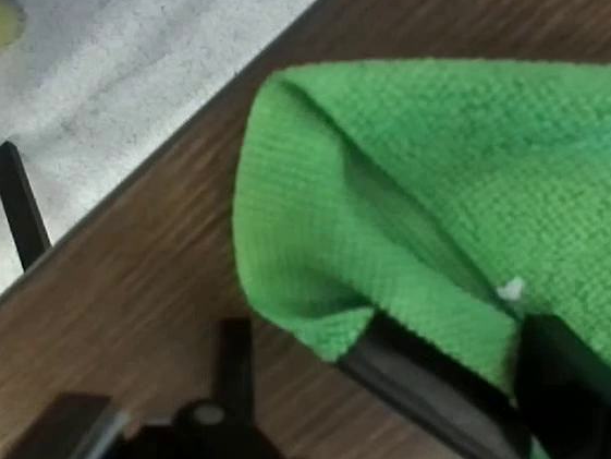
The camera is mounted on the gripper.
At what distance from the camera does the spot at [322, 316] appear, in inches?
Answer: approx. 6.1 inches
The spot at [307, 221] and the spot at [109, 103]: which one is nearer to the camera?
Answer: the spot at [307, 221]
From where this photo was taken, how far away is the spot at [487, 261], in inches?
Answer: approx. 6.3 inches
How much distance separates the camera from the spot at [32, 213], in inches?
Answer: approx. 32.7 inches
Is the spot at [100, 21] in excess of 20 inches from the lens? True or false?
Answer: true
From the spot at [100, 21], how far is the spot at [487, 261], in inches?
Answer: approx. 30.5 inches
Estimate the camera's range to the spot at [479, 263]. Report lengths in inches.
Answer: approx. 6.3 inches
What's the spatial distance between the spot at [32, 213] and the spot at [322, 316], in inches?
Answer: approx. 29.0 inches
